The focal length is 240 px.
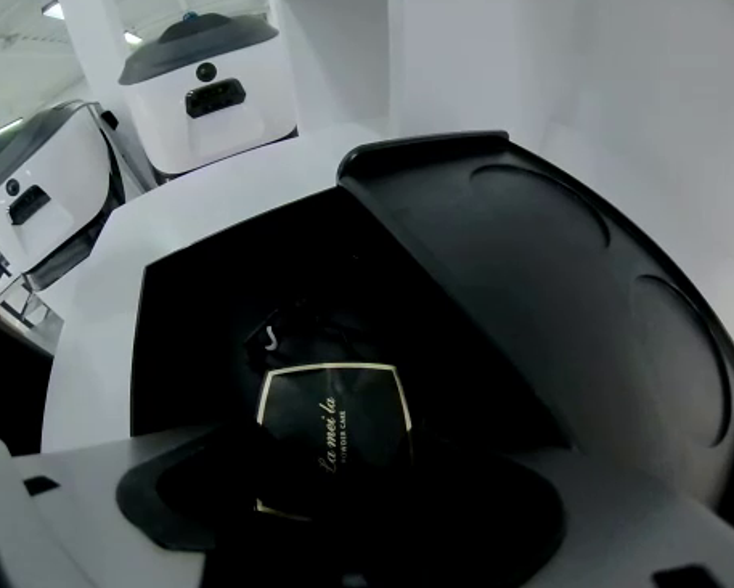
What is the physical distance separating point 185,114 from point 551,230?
0.823m

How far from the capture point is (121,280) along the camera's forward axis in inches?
6.94

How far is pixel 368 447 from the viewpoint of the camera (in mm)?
88

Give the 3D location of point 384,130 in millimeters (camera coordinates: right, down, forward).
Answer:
(34, -258, 350)

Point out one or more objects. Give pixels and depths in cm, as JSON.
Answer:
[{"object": "makeup case", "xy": [330, 420], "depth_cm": 9.3}]

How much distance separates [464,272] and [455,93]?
17.3cm

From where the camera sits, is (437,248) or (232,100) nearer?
(437,248)

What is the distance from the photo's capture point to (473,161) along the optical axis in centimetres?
13.9

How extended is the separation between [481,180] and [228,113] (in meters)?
0.756

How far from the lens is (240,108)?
0.544 m

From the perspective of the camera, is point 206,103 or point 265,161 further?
point 206,103

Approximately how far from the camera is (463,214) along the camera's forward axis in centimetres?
10.5

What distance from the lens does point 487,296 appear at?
0.078 meters

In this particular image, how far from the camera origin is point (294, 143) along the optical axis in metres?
0.361

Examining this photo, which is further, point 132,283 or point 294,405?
point 132,283

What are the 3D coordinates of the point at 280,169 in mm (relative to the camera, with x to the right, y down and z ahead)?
(-113, -170, 295)

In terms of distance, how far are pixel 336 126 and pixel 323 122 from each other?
0.023 meters

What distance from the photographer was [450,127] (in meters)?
0.182
